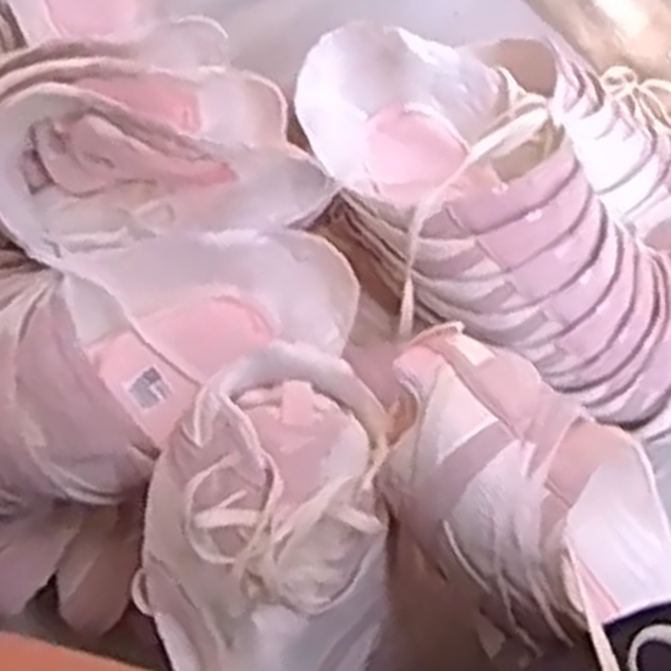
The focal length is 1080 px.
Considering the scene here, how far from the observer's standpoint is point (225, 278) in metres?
0.752

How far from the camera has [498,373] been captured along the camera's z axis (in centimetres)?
58.6

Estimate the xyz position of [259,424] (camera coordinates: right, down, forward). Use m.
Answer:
(-0.040, 0.048, 0.613)

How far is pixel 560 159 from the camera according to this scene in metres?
0.725

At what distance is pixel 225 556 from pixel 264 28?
0.657 m

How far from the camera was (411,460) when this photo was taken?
570mm

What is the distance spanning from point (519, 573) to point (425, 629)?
157 millimetres

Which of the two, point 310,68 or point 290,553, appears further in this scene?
point 310,68

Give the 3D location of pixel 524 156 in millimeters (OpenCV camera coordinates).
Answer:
(136, -129, 760)

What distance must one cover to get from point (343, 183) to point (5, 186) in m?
0.216

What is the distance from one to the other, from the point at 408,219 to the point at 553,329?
0.127m

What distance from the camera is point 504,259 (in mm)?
711

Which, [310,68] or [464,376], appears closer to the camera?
[464,376]

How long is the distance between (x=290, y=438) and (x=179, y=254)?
0.628 feet

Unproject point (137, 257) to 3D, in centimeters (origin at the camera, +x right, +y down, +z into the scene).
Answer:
(-12.7, -5.3, 72.8)

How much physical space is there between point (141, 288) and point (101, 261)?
3.1 centimetres

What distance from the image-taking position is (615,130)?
2.688 feet

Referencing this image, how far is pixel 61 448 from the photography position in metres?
0.678

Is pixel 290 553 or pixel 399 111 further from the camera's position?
pixel 399 111

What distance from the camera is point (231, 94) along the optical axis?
762 mm

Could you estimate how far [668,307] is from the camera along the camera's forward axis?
2.526 feet
